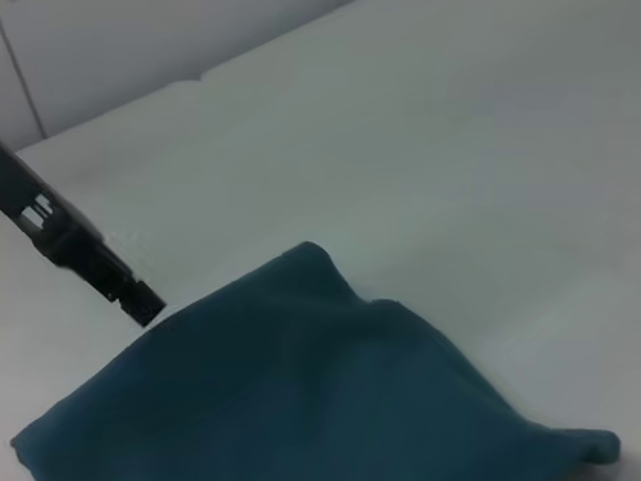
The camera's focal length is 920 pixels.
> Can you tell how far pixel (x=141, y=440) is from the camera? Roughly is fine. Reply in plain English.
52 centimetres.
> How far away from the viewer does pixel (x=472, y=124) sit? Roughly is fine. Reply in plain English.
I'd say 76 centimetres.
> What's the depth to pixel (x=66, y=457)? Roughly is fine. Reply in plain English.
Maybe 52 centimetres.
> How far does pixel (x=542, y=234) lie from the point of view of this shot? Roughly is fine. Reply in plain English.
Depth: 62 centimetres.
